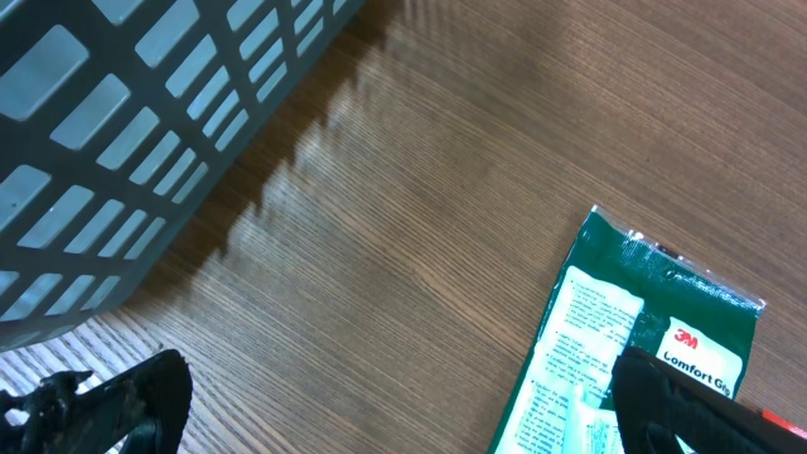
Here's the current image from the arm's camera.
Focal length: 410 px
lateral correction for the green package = right
